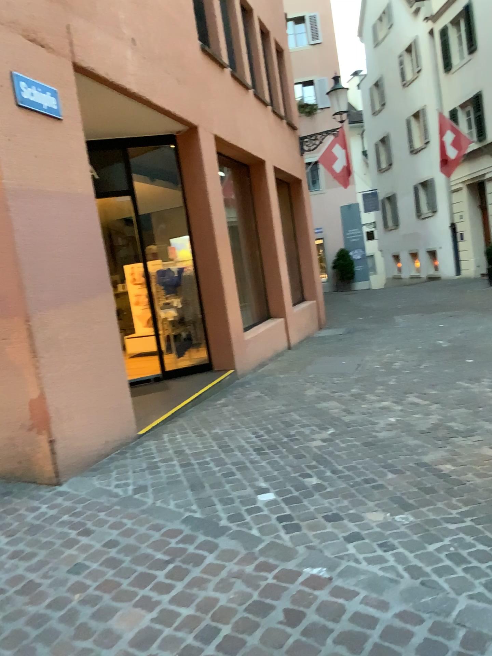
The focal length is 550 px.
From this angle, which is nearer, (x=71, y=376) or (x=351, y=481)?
(x=351, y=481)

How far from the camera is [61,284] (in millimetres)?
3674

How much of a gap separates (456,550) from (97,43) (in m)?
4.32

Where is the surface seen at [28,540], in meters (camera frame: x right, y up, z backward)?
(-1.06, -1.08, -2.69)

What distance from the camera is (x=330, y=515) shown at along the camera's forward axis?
2.63m

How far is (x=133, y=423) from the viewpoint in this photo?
4484 millimetres

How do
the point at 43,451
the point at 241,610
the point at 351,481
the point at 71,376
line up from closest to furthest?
1. the point at 241,610
2. the point at 351,481
3. the point at 43,451
4. the point at 71,376

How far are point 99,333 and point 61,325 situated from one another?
42cm

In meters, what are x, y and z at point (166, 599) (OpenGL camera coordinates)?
(-0.30, -1.07, -2.10)

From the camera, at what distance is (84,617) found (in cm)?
205

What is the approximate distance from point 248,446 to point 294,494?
0.95 m

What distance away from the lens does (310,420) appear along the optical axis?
442 centimetres

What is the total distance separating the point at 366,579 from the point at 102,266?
295 centimetres

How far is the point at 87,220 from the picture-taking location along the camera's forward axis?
404 cm

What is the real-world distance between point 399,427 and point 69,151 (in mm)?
3125

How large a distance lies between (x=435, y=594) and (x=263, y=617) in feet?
2.03

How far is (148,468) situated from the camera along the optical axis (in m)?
3.50

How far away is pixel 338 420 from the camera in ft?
14.3

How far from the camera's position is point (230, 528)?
2596mm

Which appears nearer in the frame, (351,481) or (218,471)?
(351,481)

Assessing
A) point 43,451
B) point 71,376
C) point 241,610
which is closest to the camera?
point 241,610

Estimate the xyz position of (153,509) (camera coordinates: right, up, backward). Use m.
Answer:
(-0.48, -0.99, -2.88)

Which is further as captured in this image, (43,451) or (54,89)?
(54,89)
